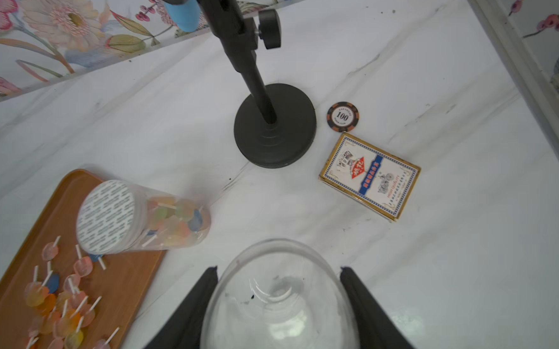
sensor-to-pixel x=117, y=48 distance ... 40 cm
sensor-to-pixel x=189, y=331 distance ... 7 cm
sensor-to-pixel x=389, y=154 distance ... 23 cm
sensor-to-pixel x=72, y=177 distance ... 33 cm
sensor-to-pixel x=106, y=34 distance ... 37 cm
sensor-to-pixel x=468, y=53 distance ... 25 cm
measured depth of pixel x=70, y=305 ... 28 cm
